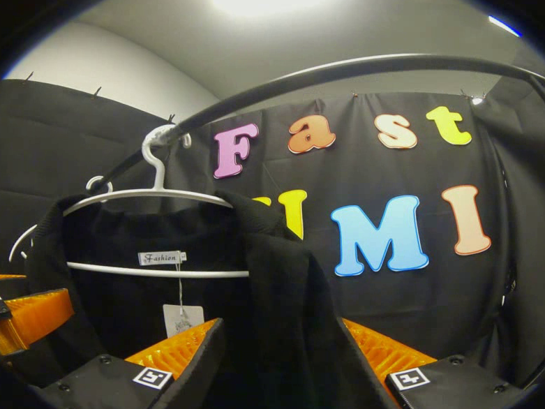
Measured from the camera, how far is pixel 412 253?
65.2 cm

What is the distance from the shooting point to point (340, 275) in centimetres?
74.0

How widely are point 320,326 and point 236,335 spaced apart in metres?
0.10

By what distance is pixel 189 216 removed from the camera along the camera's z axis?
0.25 metres

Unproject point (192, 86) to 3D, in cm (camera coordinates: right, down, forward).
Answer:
(-108.7, -185.8, 252.3)

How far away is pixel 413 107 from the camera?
871mm

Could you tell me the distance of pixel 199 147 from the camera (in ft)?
4.06

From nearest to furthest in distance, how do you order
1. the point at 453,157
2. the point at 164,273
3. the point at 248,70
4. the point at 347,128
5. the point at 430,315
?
the point at 164,273 → the point at 430,315 → the point at 453,157 → the point at 347,128 → the point at 248,70

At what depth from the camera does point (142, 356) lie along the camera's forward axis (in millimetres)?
75

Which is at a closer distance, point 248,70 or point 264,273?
point 264,273

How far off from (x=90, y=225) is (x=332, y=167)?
880mm

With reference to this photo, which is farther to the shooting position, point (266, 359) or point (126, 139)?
point (126, 139)

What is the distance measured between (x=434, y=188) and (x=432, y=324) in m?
0.57

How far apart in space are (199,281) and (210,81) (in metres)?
3.04

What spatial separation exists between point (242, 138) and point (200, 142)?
28.5 cm

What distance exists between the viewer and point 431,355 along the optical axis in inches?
18.11

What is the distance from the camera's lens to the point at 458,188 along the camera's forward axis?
64.4 centimetres

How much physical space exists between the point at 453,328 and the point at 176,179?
5.020 feet

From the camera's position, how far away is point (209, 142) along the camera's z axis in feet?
4.09

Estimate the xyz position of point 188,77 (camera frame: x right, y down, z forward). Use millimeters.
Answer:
(-1122, -1963, 2388)

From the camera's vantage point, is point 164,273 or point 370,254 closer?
point 164,273

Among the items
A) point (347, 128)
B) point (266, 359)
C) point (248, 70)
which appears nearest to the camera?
point (266, 359)

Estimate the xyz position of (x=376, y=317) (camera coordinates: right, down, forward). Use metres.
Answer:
(0.361, 0.438, 0.619)
